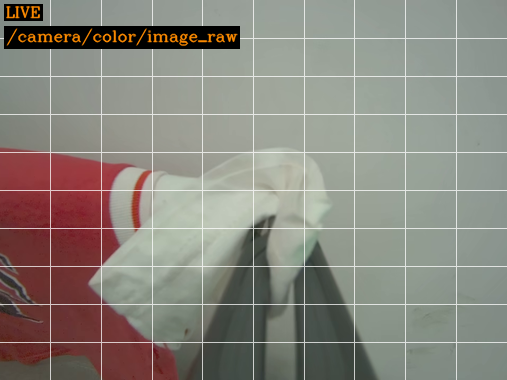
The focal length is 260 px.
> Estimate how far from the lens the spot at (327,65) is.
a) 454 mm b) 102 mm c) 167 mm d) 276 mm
d)
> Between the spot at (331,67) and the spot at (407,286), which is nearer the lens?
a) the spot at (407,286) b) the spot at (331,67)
b)
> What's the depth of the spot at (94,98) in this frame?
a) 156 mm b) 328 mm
b)
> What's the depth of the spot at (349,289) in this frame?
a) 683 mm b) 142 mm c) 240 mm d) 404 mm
d)
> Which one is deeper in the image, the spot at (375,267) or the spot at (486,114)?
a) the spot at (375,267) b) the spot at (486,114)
a)
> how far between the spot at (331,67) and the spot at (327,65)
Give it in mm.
5 mm.
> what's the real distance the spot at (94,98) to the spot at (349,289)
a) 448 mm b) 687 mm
a)
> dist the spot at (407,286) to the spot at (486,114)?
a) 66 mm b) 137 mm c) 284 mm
c)
